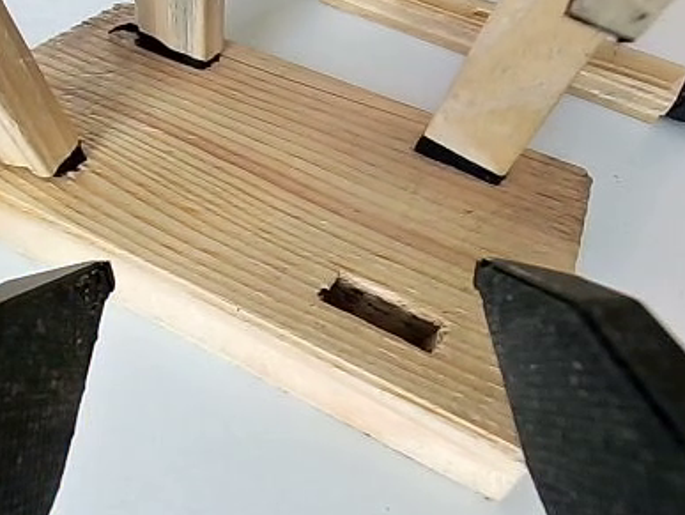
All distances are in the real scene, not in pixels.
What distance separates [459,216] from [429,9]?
0.183 metres

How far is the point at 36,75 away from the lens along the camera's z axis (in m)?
0.158

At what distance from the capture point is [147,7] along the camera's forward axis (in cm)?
22.9

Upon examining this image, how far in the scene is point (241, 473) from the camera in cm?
15.0

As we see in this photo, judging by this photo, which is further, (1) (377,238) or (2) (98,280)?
(1) (377,238)

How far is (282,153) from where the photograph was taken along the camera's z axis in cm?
20.9

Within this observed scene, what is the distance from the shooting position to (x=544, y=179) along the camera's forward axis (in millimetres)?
227

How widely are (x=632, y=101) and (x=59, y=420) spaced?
1.102 feet

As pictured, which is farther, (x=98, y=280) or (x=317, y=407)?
(x=317, y=407)

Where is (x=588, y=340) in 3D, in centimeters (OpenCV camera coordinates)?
(3.0, 1.0, 7.0)

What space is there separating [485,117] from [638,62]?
0.574 ft

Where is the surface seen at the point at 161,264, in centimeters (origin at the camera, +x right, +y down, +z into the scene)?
(-5.6, 0.2, 16.2)

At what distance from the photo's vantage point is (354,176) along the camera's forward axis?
20.8cm

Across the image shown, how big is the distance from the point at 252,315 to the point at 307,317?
0.016m

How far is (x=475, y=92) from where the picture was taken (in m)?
0.201

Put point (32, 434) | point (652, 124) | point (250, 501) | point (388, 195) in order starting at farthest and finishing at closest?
point (652, 124), point (388, 195), point (250, 501), point (32, 434)

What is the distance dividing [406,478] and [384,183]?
104 millimetres

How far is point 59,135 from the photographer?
17.2 cm

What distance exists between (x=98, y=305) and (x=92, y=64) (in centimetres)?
17.5

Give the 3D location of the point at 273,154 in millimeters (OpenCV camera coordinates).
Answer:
(-27, -40, 207)

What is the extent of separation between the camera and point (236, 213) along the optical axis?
0.597 feet

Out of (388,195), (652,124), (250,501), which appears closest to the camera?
(250,501)
